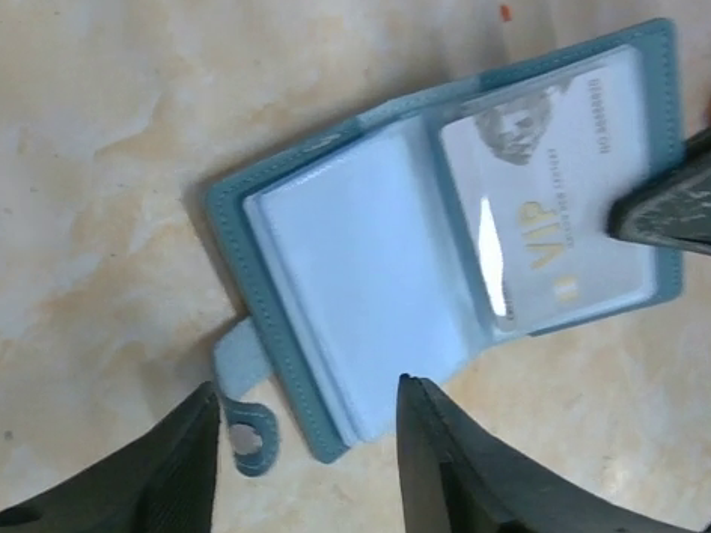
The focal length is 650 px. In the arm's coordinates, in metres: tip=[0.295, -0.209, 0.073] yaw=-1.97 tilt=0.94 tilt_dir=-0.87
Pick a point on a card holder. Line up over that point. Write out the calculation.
Card holder: pixel (416, 243)
Spot straight below the gripper: (214, 362)
Offset right in the picture ≈ 0.069 m
Offset up in the picture ≈ 0.038 m
Picture right, in the arm's axes = (cos(yaw), sin(yaw)) = (cos(-1.97), sin(-1.97)) = (-0.389, -0.921)
Picture up, in the arm's axes = (-sin(yaw), cos(yaw)) = (0.921, -0.389)
Move = offset right · picture right + offset up · picture up = 0.069 · (-0.389, -0.921) + 0.038 · (0.921, -0.389) = (0.008, -0.078) m
Target = tip + move = (0.295, -0.209) + (0.008, -0.078) = (0.303, -0.287) m
Distance to move = √(0.008² + (-0.078)²) = 0.078 m
Already lined up (within 0.02 m)? 0.078 ≥ 0.02, so no
